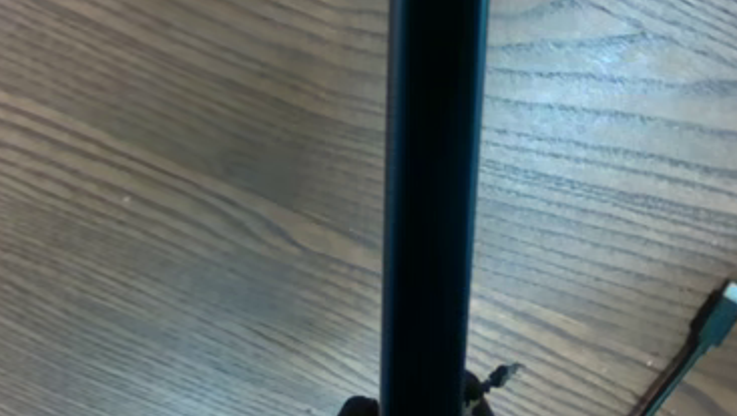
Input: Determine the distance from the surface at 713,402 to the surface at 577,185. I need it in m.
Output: 0.116
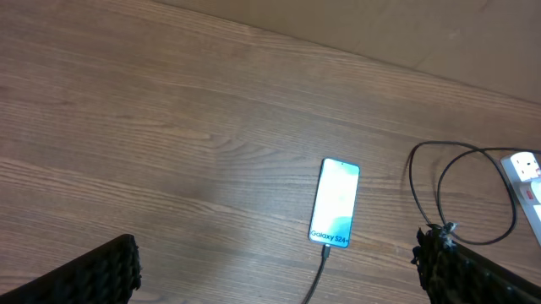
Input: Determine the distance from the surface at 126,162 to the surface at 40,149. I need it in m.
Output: 0.143
